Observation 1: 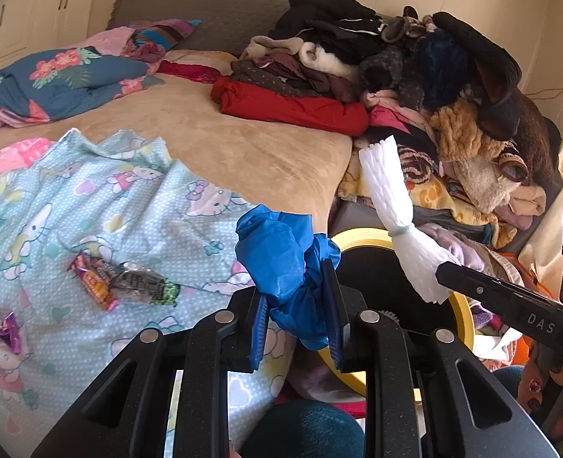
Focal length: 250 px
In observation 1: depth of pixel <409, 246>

178 mm.

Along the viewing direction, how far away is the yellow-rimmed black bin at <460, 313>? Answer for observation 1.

294 mm.

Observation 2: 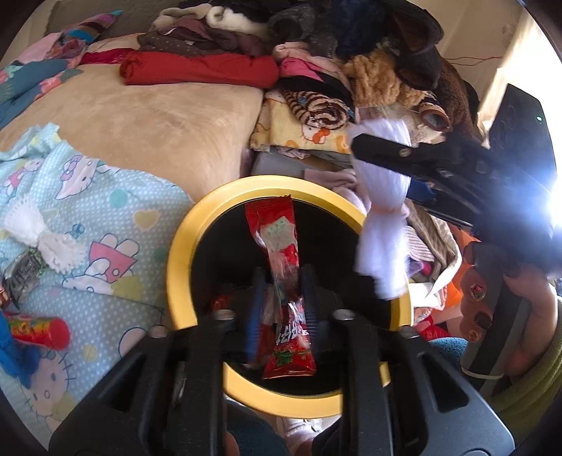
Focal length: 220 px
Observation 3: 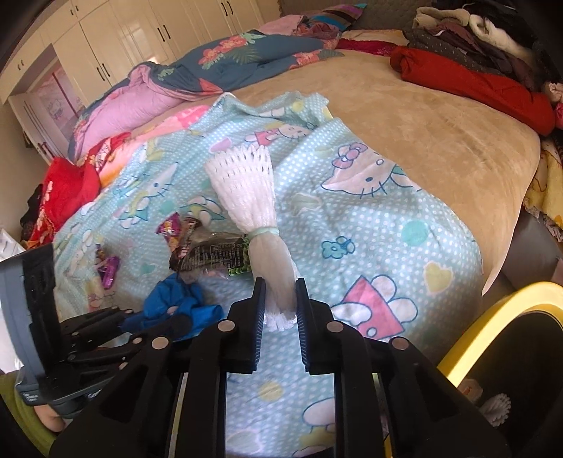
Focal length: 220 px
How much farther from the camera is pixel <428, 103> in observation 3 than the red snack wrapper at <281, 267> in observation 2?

188 mm.

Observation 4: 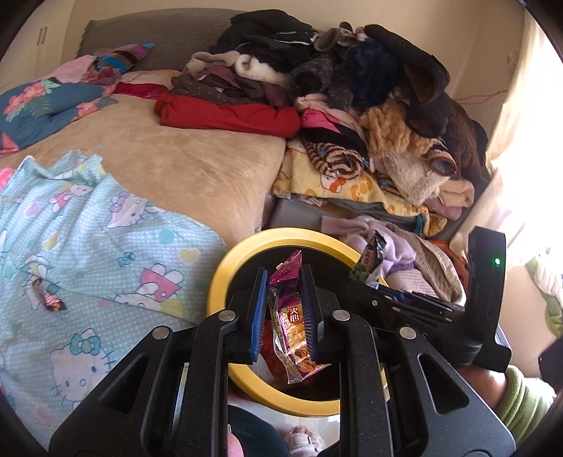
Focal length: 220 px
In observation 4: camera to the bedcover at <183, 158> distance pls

463 mm.

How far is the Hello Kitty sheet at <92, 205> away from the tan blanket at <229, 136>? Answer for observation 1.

391 mm.

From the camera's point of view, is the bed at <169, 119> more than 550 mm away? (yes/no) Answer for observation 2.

No.

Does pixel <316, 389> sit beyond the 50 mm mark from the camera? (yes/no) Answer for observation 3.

Yes.

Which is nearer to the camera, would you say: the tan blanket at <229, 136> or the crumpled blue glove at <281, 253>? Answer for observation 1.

The crumpled blue glove.

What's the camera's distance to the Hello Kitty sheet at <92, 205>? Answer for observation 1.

292 mm.

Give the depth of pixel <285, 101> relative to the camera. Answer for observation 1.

703 mm.

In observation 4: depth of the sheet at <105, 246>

221 mm.

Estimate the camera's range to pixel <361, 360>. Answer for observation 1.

66 mm.

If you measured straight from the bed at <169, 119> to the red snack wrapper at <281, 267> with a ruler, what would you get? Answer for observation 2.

384 mm.

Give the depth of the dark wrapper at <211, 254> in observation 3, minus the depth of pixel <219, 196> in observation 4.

-235 mm.

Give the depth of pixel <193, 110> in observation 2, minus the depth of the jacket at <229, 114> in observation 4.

-257 mm.

